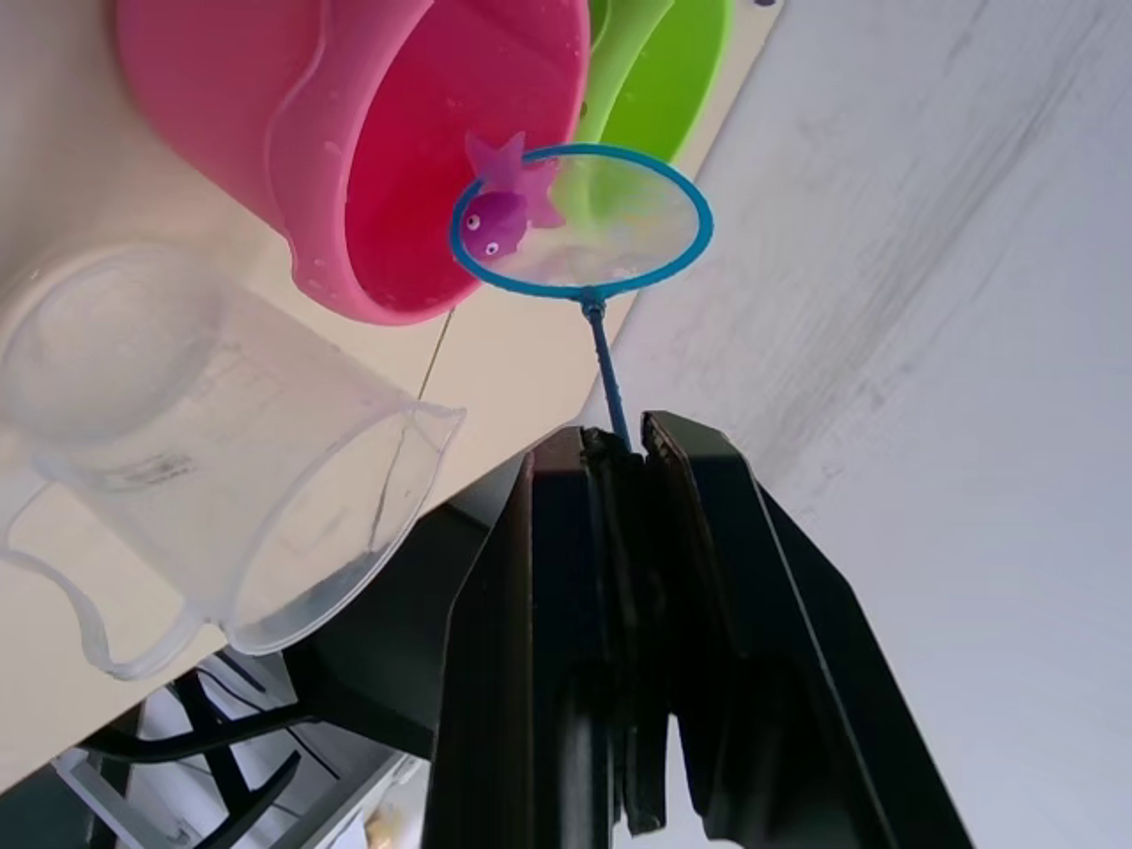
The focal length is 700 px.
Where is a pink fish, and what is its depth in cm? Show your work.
Location: (513, 202)
Edges: (509, 142), (513, 252)
Span in pixels = sqrt((513 - 509)**2 + (252 - 142)**2) = 110 px
Physical span ~ 3.0 cm
Depth = focal length * physical span / span in pixels = 700 * 3.0 / 110 = 19.1 cm
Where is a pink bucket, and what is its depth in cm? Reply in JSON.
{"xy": [328, 114], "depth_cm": 14.4}
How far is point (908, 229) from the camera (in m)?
0.66
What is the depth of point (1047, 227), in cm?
61.1
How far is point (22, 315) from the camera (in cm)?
20.2
